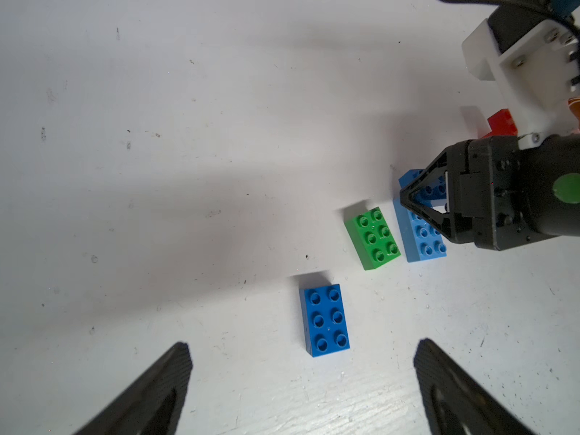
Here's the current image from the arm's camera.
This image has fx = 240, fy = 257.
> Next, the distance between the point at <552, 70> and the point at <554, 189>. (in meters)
Looks like 0.073 meters.
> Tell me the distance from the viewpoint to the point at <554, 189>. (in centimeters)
About 12.8 centimeters.
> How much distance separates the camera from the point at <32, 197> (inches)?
About 7.8 inches from the camera.
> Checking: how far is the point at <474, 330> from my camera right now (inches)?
About 9.5 inches from the camera.
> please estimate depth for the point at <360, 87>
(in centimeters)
Roughly 29.1 centimeters.
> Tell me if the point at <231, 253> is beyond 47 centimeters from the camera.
Nope.
